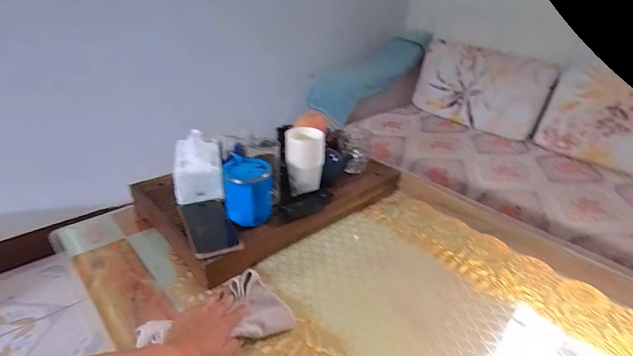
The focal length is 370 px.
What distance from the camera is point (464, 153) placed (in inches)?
56.19

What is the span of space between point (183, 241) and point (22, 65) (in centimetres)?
41.7

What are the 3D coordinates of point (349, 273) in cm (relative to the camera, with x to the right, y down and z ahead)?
(6.0, 17.5, 69.0)

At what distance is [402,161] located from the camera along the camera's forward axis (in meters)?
1.397

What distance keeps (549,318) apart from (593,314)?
0.081 meters

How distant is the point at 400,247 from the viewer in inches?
29.77

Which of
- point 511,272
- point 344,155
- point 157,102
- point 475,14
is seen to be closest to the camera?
point 511,272

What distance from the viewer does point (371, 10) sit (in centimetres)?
149.0

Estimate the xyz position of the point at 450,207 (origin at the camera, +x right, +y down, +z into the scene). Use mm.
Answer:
(329, 73, 920)

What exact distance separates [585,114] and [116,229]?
1532 millimetres

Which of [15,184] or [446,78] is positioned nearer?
[15,184]

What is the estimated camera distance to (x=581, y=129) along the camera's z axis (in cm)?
133.6

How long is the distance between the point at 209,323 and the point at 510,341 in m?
0.441

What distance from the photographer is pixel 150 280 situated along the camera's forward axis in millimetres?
639

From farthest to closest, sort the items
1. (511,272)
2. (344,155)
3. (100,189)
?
(100,189), (344,155), (511,272)

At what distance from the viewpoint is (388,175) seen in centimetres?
90.0

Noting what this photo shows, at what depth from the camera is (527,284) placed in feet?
2.235

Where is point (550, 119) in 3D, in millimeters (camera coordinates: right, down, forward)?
(888, -221, 1422)

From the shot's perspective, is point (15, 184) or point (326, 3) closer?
point (15, 184)

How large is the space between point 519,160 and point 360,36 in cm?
79.6

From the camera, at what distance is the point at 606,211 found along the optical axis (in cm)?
110.1

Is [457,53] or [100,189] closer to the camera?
[100,189]

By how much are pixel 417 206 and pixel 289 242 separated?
0.340 metres
